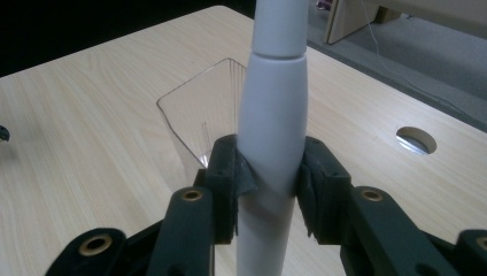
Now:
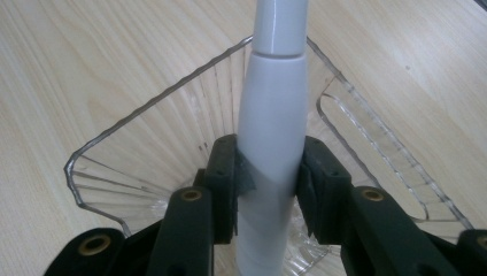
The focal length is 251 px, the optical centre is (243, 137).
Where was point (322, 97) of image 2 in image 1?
hidden
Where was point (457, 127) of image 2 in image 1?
[351, 123]
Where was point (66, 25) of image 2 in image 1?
[127, 97]
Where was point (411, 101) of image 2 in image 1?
[322, 114]
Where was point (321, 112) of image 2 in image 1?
hidden
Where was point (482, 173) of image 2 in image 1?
[369, 143]
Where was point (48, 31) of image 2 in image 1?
[118, 100]
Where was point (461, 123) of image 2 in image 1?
[353, 121]
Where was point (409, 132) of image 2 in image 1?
[323, 128]
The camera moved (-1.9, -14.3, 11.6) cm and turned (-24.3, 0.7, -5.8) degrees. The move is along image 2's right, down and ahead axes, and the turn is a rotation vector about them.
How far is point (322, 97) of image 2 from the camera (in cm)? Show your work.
Same point in image 1: hidden, so can't triangulate
Depth by eye ≈ 21.2 cm
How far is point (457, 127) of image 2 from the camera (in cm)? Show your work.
Same point in image 1: (351, 123)
Lens distortion: small
With the camera's turn undone = (351, 123) rotated by (24.3, -0.7, 5.8) degrees = (366, 20)
Shift in y = 20 - 127 = -107 px
Pixels from centre = 20 - 137 = -117 px
Depth = (focal length × move down - pixels from centre × move ahead) / shift = (251 × (-14.3) - (-117) × 11.6) / (-107) = (-3589.3 - (-1357.2)) / (-107) = -2232.1 / (-107) = 20.9 cm
